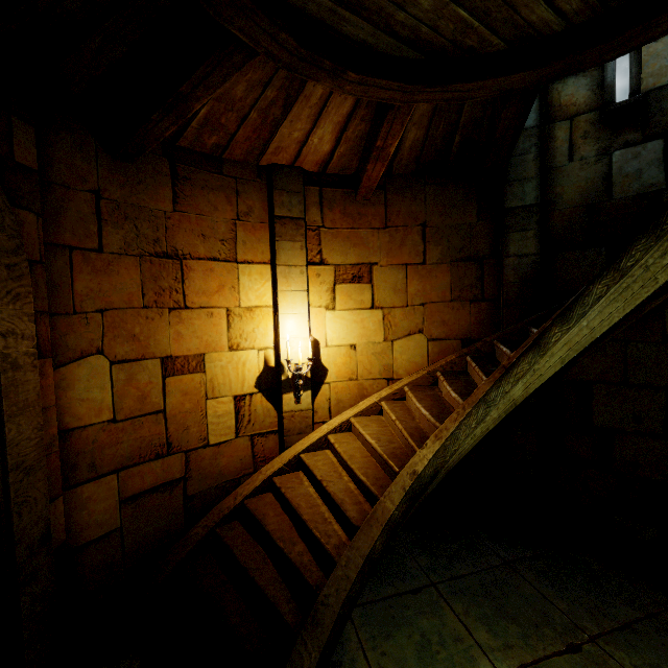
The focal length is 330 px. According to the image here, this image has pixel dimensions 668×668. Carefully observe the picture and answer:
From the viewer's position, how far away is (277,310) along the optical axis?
199 inches

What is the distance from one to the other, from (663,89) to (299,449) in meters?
6.64

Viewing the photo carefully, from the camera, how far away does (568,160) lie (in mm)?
4758

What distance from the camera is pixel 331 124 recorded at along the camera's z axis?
4016mm

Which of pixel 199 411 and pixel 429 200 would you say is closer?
pixel 199 411

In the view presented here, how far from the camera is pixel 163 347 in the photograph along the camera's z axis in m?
4.25

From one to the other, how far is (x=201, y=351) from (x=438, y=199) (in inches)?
171

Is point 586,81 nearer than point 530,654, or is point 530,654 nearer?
point 530,654

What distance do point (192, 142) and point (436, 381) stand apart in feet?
15.6

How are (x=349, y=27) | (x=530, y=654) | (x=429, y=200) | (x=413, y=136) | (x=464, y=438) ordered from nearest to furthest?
(x=349, y=27) → (x=464, y=438) → (x=530, y=654) → (x=413, y=136) → (x=429, y=200)

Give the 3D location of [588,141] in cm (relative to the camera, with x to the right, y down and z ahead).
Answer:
(351, -266, 462)

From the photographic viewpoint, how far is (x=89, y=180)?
3637 mm

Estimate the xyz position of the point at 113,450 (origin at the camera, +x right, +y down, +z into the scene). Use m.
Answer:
(-2.53, 1.33, 3.82)

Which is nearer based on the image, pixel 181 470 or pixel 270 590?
pixel 270 590

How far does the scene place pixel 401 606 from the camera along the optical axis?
3855mm

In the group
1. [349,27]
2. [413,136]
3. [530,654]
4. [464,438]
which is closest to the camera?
[349,27]

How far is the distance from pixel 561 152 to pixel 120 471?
7171 millimetres

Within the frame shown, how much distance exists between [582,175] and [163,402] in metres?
6.45

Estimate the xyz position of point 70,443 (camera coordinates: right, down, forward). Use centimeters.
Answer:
(-275, 114, 349)

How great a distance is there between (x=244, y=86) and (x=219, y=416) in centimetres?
398

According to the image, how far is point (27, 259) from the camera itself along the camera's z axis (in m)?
3.14

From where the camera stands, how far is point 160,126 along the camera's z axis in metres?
3.22

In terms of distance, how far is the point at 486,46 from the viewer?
258 cm
